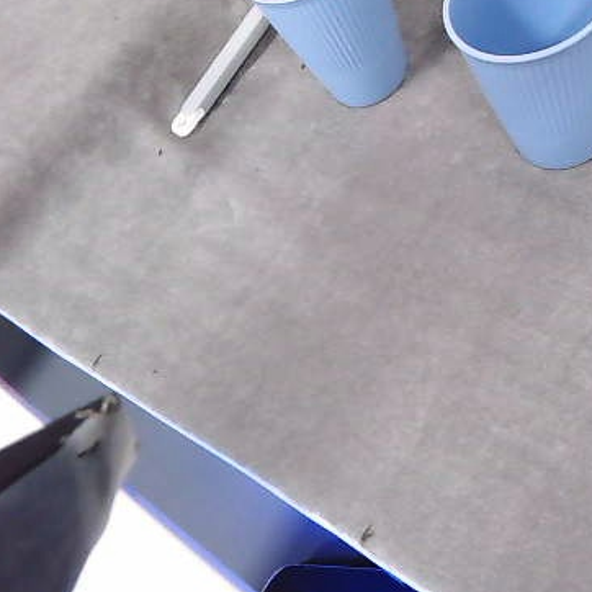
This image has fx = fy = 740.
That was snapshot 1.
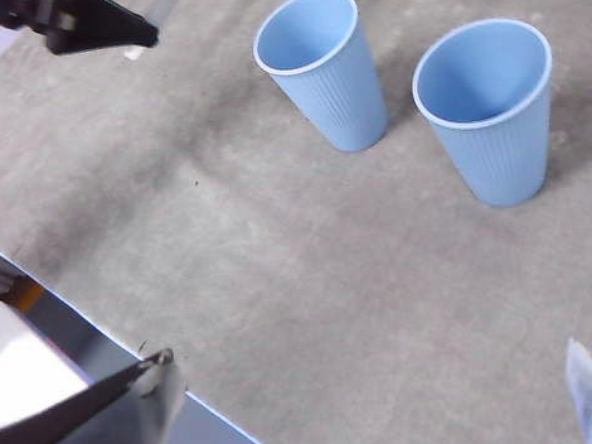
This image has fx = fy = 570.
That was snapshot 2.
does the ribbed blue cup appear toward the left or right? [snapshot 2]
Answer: right
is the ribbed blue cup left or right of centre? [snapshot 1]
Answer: right
